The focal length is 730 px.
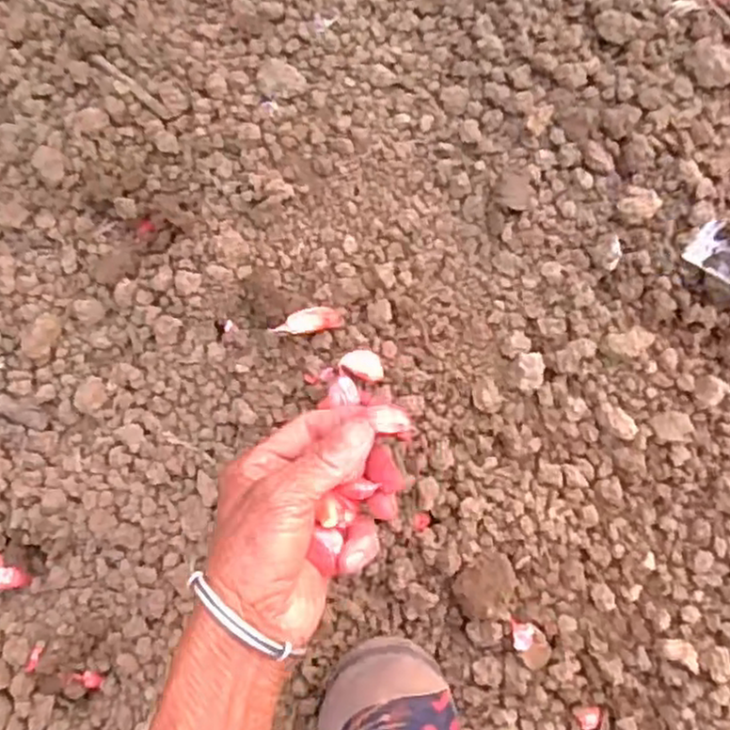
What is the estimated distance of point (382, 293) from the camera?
46.2cm

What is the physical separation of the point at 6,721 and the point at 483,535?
334 mm

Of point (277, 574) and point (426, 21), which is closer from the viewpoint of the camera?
point (277, 574)

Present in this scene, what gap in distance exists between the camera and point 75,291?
1.616 feet

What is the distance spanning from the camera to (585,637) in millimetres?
441

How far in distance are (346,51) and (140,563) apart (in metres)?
0.360

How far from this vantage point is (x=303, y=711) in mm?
471

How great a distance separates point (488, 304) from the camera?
454 millimetres

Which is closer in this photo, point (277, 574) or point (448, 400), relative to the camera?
point (277, 574)

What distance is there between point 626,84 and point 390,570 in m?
0.333

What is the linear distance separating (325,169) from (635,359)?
0.229m

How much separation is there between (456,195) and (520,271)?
0.217ft

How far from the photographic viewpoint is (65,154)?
1.576ft

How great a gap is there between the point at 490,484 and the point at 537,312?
110 millimetres

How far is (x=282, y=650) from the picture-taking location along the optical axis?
1.065ft

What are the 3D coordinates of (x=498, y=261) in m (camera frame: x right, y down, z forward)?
(0.083, -0.065, 0.456)

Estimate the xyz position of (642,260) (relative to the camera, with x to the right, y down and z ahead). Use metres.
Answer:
(0.166, -0.063, 0.438)

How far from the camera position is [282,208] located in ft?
1.552

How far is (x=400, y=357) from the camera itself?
0.461m

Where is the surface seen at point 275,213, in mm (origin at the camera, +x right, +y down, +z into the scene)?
(-58, -98, 472)

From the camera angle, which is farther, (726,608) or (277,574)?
(726,608)
